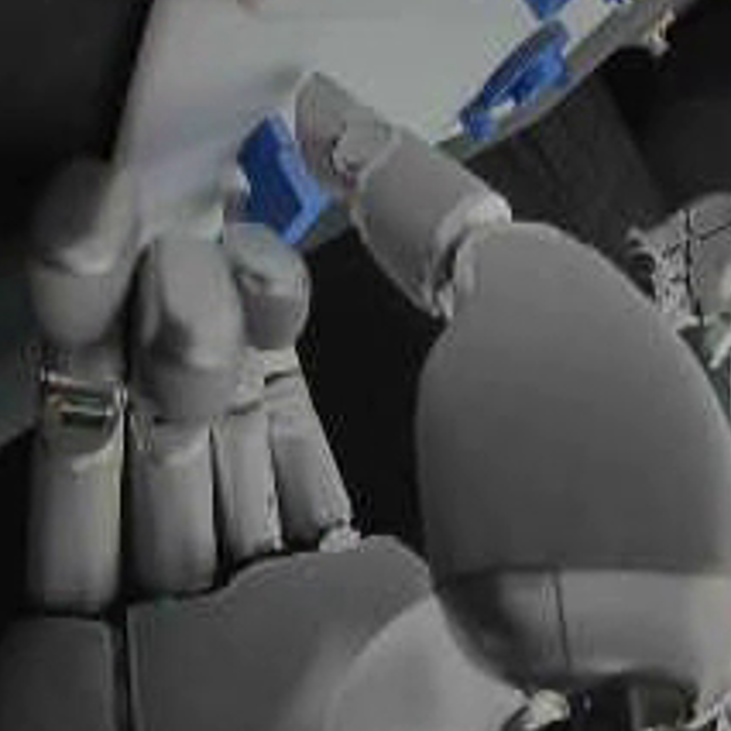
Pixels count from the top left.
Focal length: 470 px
What's farther from the viewpoint: the spot at pixel (x=362, y=49) or the spot at pixel (x=121, y=152)?

The spot at pixel (x=362, y=49)

The spot at pixel (x=248, y=159) — depth? (Unit: mm)

Approx. 120 mm

Assess if the spot at pixel (x=681, y=163) is at a larger distance from the camera than the spot at pixel (x=454, y=29).

Yes

As seen in the photo, which lies farther from the camera: the spot at pixel (x=238, y=118) or the spot at pixel (x=633, y=125)?

The spot at pixel (x=633, y=125)

In three-dimensional space, how far apart are the spot at pixel (x=238, y=118) and the spot at pixel (x=454, y=29)? (Unit: mm)

Approx. 87 mm

Next, the distance between the spot at pixel (x=248, y=159) and the spot at pixel (x=681, y=163). (Unit: mm)

Approx. 2974 mm

